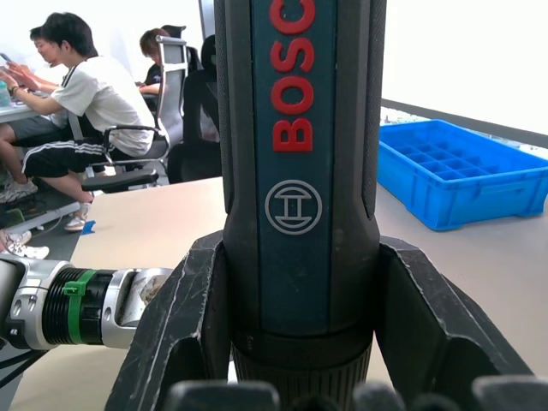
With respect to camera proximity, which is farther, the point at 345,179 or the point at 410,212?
the point at 410,212

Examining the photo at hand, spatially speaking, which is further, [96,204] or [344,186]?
[96,204]

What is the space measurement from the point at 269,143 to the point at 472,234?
0.521 m

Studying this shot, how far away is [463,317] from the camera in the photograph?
0.191 feet

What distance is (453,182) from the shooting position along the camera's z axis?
465mm

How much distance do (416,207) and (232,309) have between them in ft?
1.687

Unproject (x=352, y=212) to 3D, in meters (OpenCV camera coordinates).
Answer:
(0.016, 0.002, 0.069)

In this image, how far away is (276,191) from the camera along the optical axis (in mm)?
68

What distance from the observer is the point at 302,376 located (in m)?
0.077

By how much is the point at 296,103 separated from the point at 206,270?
0.037 meters

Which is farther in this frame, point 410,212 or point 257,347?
point 410,212

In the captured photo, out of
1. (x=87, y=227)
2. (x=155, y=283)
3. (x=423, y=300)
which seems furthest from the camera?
(x=87, y=227)

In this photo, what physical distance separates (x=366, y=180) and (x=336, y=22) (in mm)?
30

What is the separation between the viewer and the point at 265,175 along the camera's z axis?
6.8 centimetres

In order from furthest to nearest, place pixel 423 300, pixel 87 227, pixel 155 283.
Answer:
pixel 87 227 → pixel 155 283 → pixel 423 300

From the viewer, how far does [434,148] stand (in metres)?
0.699

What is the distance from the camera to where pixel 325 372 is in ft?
0.251

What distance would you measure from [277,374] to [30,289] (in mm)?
241

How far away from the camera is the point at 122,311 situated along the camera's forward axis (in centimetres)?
24.5

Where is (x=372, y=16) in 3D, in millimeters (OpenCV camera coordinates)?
(18, -34, 62)

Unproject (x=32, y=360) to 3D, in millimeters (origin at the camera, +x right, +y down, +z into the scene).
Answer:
(-193, 127, 265)

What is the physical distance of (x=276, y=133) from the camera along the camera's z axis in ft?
0.213
